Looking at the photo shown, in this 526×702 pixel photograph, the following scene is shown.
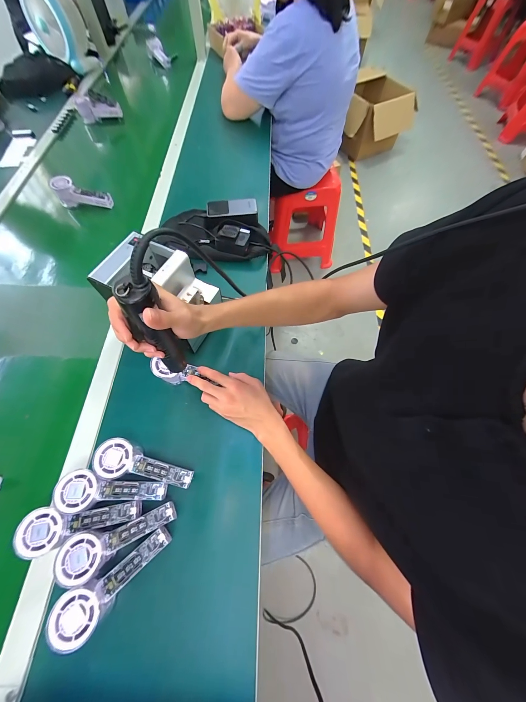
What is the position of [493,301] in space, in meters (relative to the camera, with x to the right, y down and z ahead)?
(0.187, -0.040, 0.204)

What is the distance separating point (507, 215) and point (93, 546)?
592mm

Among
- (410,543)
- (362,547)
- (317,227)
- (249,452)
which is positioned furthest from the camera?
(317,227)

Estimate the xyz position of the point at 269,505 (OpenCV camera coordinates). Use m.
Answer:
(0.015, 0.361, 0.586)

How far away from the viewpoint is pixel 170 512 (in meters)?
0.38

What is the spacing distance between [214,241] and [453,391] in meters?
0.61

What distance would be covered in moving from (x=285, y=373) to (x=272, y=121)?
3.219 ft

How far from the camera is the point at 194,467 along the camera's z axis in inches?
17.37

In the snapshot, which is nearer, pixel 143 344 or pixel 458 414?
pixel 458 414

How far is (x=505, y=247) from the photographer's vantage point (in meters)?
0.20

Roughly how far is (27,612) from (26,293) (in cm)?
63.2

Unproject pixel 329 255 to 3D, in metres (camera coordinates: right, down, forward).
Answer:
(0.421, -0.606, 1.597)

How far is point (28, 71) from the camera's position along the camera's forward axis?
1024mm

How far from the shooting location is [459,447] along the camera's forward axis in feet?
0.64

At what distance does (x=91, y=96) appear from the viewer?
0.93 meters

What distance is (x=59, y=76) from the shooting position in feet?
3.54

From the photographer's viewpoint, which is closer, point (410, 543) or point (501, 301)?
point (501, 301)

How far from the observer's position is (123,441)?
401mm

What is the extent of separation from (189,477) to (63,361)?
0.36 m

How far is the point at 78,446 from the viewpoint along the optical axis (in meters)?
0.45

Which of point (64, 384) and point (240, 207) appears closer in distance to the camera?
point (64, 384)

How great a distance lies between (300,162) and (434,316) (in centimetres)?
111.3

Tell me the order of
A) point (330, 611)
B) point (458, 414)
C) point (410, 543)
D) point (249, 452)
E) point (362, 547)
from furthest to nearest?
point (330, 611), point (249, 452), point (362, 547), point (410, 543), point (458, 414)
